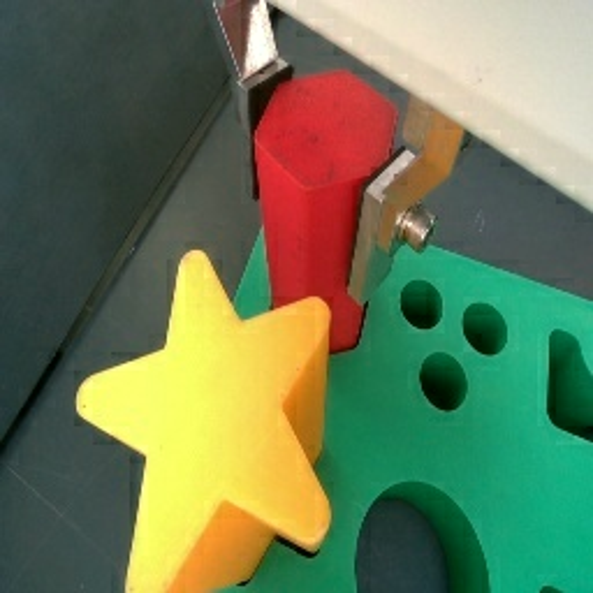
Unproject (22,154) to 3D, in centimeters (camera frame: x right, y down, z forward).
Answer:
(-17.1, -6.9, 22.9)

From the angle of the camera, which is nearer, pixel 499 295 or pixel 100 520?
pixel 499 295

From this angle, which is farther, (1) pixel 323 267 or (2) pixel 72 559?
(2) pixel 72 559

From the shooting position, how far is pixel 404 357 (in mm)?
177

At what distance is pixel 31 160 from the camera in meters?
0.232

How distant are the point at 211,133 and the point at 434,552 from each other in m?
0.280

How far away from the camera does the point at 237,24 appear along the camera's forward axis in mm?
121

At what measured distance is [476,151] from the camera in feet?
0.942

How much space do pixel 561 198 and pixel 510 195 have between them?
0.118 feet

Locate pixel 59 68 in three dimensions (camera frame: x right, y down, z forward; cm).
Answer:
(-15.6, -11.7, 24.2)

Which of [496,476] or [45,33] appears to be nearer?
[496,476]

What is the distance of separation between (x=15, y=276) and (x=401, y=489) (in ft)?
0.803

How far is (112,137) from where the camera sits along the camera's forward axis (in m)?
0.264

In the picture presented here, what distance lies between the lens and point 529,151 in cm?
6.4

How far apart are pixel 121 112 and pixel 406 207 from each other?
9.64 inches

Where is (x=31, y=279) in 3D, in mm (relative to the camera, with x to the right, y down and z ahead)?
(-166, -10, 231)

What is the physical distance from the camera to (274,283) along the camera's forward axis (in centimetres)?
15.6

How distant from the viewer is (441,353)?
0.592 feet

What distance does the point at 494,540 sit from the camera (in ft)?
0.480

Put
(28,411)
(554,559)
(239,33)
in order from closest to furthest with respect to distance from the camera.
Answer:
(239,33), (554,559), (28,411)

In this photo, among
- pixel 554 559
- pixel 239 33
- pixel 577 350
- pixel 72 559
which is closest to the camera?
pixel 239 33

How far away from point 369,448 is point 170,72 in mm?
264

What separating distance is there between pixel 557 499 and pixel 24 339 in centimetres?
29.5
